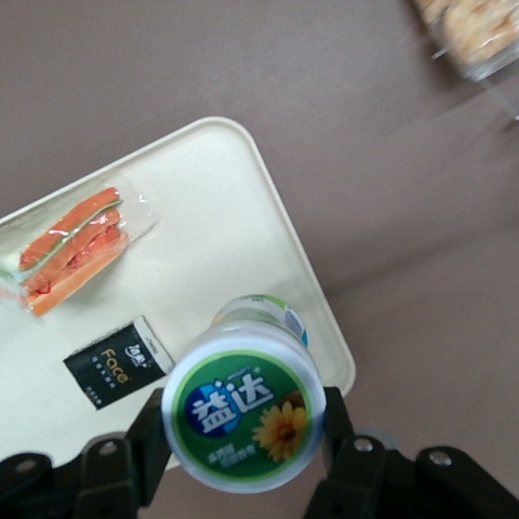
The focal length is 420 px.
(1) What size is the black packet along its longest edge, in cm? A rough figure will do. Leave out the unit.
Solution: 7
(2) Can you tell how far the black packet is from the camera, in cm? A rough figure will do. Leave out the unit.
Solution: 34
(3) Could you tell me the width of the black packet, in cm? A rough figure will do. Leave out the unit.
Solution: 5
